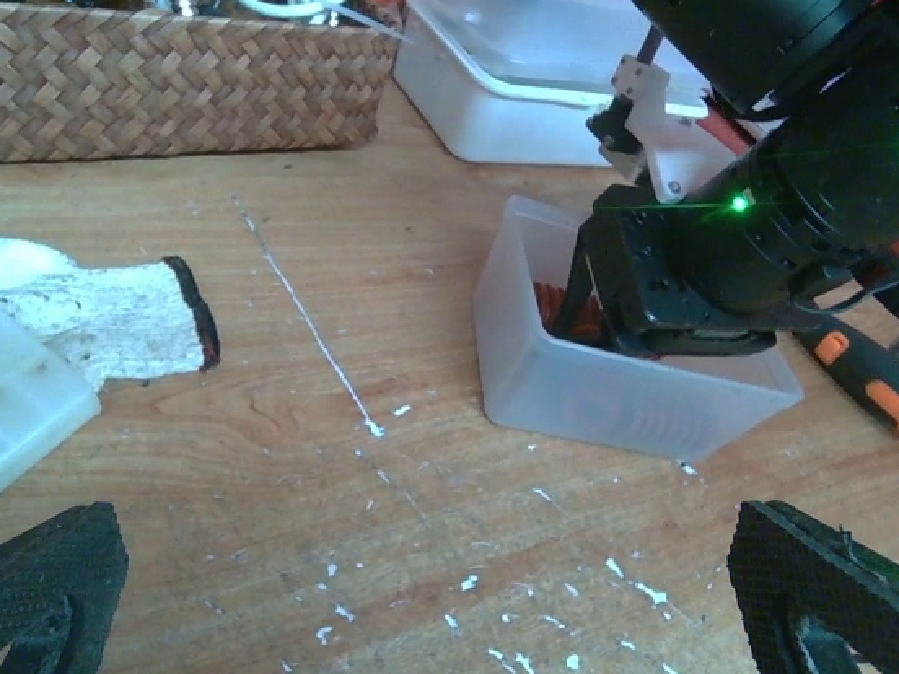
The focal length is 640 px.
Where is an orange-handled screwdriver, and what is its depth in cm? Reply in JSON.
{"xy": [867, 376], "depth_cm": 43.7}
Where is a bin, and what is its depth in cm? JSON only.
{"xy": [622, 393], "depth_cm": 29.3}
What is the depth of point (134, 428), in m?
0.253
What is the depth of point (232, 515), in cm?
24.2
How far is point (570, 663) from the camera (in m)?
0.246
